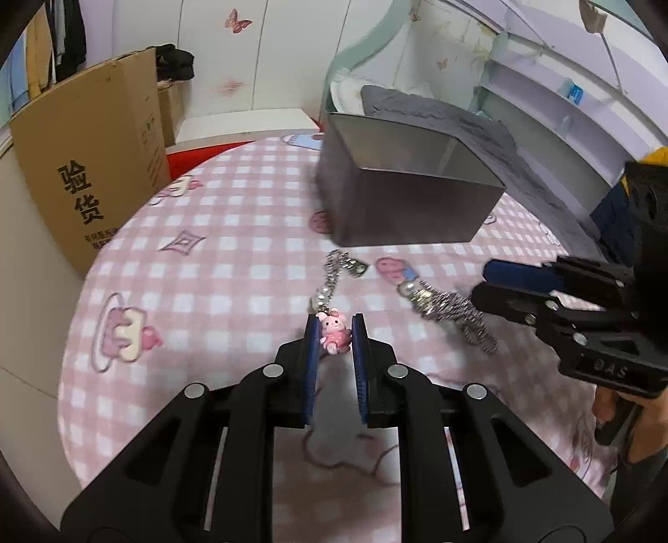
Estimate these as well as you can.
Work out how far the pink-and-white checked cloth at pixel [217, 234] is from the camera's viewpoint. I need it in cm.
approximately 17.2 cm
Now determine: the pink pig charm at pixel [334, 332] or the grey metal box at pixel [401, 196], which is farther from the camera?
the grey metal box
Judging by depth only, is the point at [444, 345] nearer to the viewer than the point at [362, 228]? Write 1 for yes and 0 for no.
1
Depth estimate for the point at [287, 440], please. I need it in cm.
approximately 9.9 cm
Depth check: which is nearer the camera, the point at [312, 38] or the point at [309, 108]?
the point at [312, 38]
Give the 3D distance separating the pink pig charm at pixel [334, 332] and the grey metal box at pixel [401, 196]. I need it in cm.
approximately 9.4 cm
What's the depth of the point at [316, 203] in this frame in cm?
approximately 21.3 cm
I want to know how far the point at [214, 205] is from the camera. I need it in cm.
approximately 18.9 cm
